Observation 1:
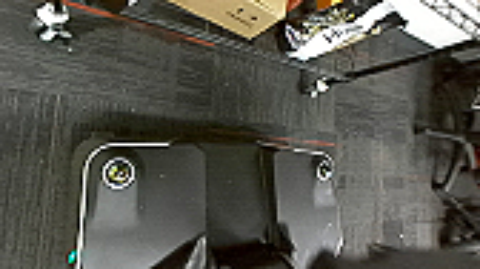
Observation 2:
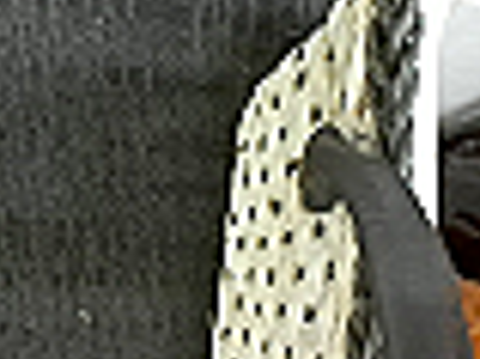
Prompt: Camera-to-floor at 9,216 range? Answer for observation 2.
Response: ~281 millimetres

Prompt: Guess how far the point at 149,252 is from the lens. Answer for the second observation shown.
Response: ~297 millimetres

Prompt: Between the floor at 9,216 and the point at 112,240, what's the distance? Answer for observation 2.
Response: ~51 millimetres

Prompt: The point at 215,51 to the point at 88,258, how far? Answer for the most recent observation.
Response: ~138 millimetres

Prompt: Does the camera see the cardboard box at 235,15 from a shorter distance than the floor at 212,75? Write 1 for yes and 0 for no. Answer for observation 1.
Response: 1

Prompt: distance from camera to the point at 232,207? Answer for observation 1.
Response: ~609 millimetres

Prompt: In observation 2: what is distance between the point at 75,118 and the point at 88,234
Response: ~61 millimetres

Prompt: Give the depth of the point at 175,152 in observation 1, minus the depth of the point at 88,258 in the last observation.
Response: 241 millimetres

